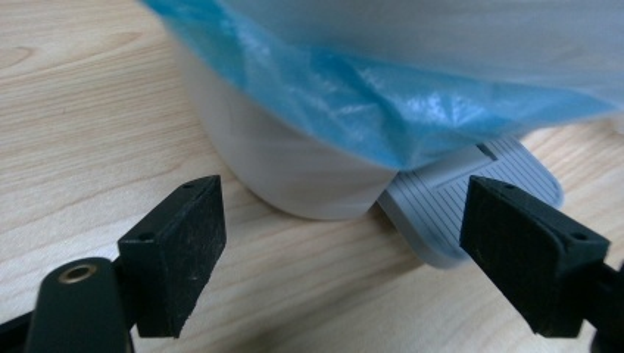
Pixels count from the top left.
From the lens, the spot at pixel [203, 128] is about 5.6 inches away.
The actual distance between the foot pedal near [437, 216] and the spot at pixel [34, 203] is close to 6.1 inches.
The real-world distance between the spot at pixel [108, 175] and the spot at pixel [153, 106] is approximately 1.6 inches.
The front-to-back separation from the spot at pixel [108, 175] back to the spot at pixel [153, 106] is 0.9 inches.
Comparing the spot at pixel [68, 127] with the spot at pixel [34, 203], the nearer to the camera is the spot at pixel [34, 203].
